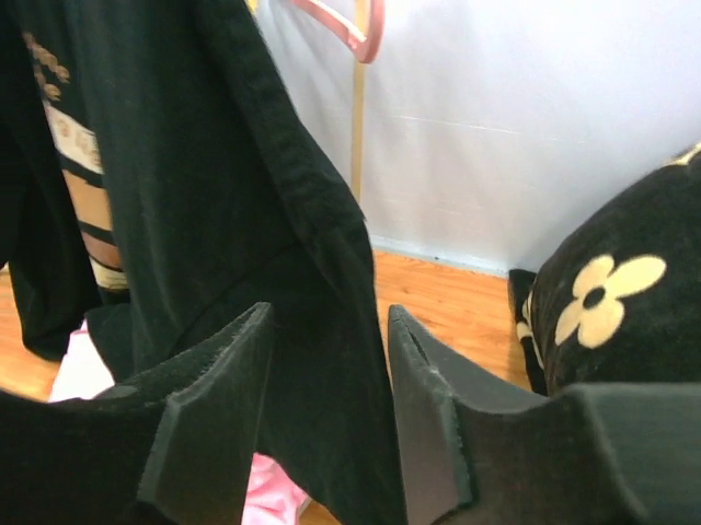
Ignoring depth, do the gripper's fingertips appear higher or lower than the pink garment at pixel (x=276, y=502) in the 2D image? Higher
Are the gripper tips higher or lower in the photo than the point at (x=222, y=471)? Higher
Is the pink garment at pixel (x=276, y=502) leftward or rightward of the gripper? Left
